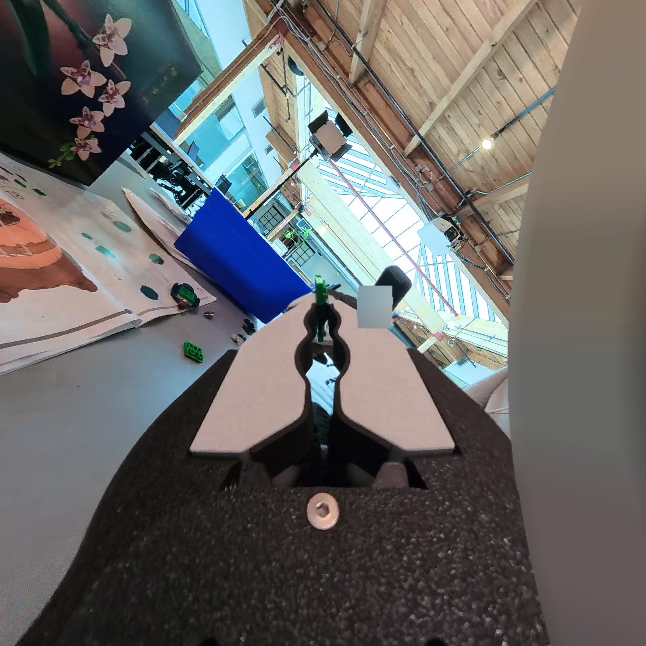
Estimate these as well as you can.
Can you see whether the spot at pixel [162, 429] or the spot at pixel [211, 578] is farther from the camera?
The spot at pixel [162, 429] is further.
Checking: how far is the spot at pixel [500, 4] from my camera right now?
Maybe 83.8 inches.
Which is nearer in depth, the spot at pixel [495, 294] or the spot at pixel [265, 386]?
The spot at pixel [265, 386] is nearer.
